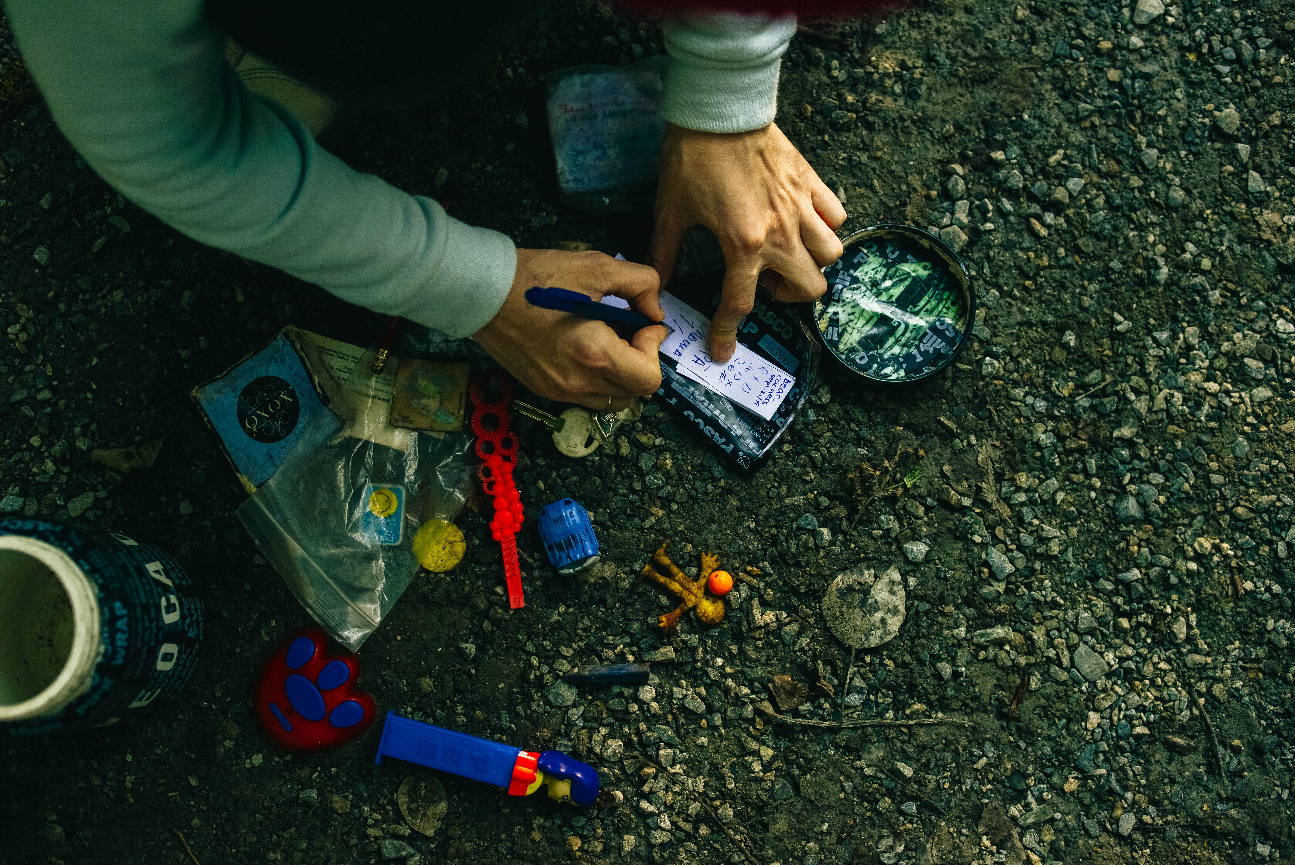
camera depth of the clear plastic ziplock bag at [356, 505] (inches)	18.7
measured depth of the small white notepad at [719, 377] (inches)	18.8
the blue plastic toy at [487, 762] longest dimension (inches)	4.2
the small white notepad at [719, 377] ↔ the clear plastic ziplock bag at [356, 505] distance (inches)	7.6
